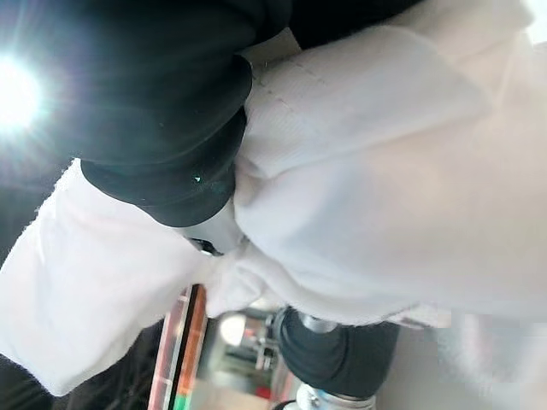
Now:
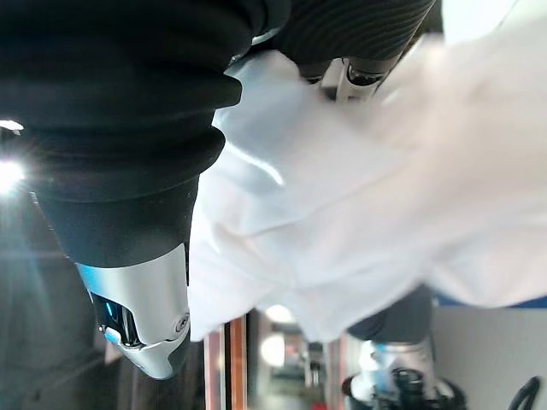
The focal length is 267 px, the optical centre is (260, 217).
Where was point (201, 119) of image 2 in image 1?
on the gripper
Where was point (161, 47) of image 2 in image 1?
on the gripper
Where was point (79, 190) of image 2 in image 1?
on the gripper
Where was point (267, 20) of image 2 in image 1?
on the gripper
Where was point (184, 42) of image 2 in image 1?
on the gripper
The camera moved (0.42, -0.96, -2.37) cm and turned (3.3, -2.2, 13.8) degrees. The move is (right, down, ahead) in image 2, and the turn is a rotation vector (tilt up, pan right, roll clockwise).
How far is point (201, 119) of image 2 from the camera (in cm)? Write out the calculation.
Same point in image 1: it moves with the camera, so can't triangulate
Estimated depth ~ 6.3 cm
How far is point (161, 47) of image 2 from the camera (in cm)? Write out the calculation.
Same point in image 1: it moves with the camera, so can't triangulate
Estimated depth ~ 4.4 cm
